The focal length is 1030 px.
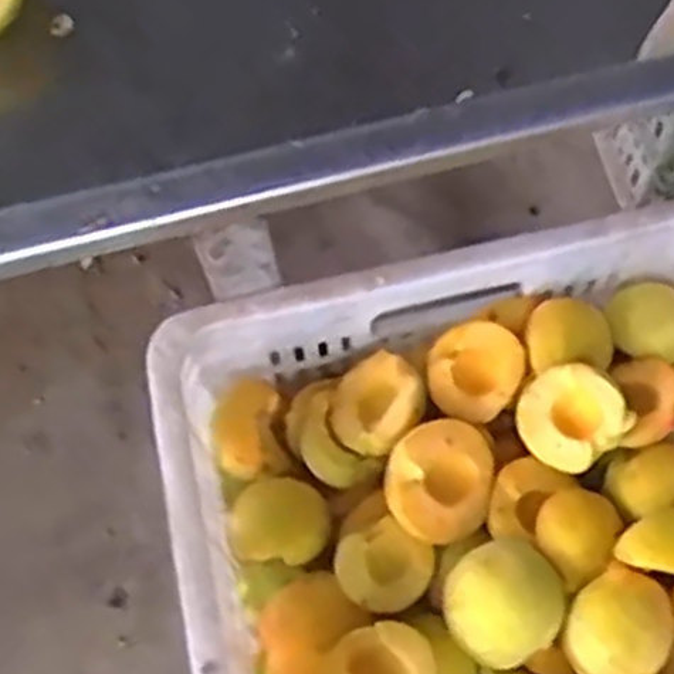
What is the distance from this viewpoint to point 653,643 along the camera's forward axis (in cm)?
54.3

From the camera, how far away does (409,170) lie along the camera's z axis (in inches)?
16.69

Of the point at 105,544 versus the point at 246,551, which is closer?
the point at 246,551

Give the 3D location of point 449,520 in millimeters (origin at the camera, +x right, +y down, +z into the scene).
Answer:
(64, 103, 578)

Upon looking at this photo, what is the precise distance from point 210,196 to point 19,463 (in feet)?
1.513

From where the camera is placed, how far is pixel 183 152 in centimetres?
48.6

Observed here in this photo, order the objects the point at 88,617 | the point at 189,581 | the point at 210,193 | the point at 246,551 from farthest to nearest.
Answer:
the point at 88,617 → the point at 246,551 → the point at 189,581 → the point at 210,193

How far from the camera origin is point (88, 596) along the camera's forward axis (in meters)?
0.768

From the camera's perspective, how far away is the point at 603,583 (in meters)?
0.552

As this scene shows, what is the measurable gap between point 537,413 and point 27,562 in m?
0.401

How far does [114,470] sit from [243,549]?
0.228m

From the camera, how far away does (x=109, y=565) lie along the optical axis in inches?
30.58

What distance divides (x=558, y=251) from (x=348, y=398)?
0.501 feet

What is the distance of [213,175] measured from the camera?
41.3cm

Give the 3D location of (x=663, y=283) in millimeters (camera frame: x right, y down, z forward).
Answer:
(208, -34, 641)

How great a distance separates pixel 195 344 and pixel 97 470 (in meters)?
0.255

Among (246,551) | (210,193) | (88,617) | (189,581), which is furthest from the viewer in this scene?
(88,617)

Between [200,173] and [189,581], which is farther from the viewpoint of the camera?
[189,581]

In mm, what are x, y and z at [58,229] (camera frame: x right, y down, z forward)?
(-106, -42, 408)

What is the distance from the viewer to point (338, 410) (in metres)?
0.620

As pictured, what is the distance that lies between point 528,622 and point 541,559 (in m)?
0.035

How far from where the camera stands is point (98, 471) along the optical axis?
0.797m

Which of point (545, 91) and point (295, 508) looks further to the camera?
point (295, 508)
